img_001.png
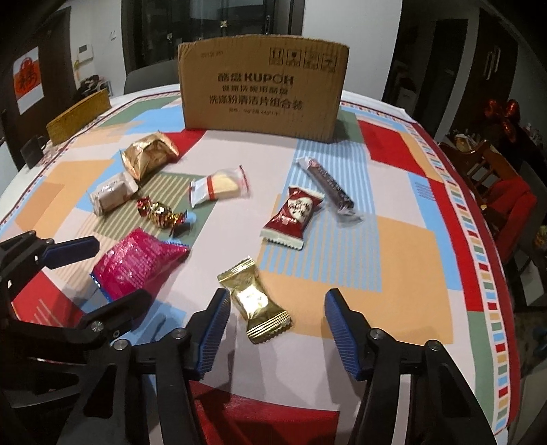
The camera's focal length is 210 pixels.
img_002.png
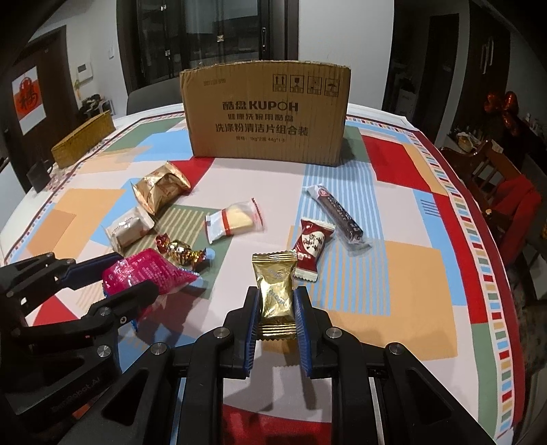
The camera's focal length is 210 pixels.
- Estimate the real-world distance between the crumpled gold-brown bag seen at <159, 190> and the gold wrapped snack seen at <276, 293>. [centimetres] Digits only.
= 20.1
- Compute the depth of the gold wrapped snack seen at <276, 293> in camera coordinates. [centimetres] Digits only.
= 11.8
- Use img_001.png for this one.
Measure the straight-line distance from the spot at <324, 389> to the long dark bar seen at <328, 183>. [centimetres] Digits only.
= 17.6
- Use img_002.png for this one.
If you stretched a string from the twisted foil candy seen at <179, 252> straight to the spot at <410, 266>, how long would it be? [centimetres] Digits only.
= 22.7
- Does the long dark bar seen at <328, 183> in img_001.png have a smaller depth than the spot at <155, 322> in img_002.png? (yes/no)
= no
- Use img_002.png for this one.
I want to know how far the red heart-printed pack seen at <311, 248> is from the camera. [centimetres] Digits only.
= 18.0
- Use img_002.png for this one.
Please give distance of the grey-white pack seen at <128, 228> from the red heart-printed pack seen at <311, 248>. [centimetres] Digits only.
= 19.7
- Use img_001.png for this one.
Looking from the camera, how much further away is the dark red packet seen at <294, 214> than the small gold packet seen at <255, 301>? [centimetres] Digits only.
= 3.5
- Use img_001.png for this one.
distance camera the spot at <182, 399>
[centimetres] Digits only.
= 4.4
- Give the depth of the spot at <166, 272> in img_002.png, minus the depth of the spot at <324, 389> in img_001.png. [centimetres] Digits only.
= 3.3
